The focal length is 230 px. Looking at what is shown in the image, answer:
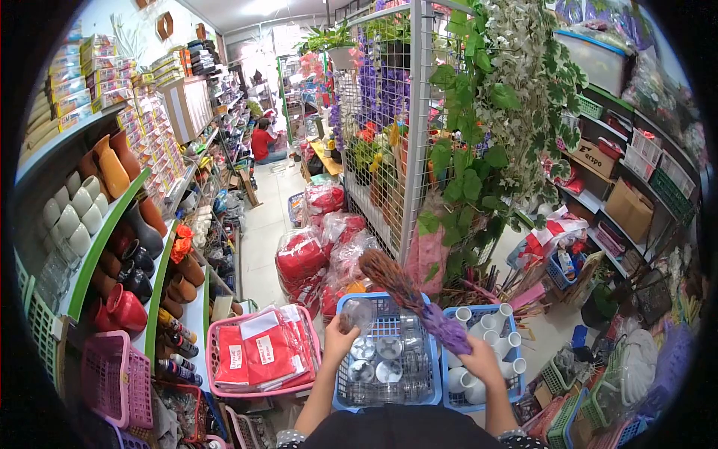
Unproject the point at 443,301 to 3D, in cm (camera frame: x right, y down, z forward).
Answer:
(39.5, 39.5, 104.7)

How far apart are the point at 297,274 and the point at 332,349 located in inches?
44.45

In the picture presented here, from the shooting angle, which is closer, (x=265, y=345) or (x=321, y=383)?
(x=321, y=383)

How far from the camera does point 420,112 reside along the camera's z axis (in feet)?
1.92

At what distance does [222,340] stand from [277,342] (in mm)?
263

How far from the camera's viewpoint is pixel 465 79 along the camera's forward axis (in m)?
0.48

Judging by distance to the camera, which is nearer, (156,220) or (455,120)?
(455,120)

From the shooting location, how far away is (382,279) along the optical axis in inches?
18.37

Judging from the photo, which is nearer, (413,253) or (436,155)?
(436,155)

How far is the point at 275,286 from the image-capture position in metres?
2.07

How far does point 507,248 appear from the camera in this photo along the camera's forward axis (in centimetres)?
186.1

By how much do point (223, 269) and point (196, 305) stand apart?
678 millimetres

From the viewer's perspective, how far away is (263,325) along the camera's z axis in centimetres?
70.1

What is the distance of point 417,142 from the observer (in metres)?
0.64

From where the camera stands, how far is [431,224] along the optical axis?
29.61 inches

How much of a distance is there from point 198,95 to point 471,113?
8.227 feet

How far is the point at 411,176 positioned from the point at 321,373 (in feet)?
1.99

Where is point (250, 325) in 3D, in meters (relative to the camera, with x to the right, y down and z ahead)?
(-0.417, 0.377, 0.703)

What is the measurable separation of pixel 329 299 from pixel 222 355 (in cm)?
72.9

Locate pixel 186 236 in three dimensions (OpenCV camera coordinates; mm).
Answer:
(-933, 74, 937)

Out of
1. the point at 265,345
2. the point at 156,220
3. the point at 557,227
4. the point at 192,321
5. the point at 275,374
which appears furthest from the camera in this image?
the point at 557,227

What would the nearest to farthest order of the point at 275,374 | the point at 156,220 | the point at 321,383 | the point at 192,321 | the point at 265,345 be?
the point at 321,383
the point at 275,374
the point at 265,345
the point at 156,220
the point at 192,321

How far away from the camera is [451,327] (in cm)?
40.6
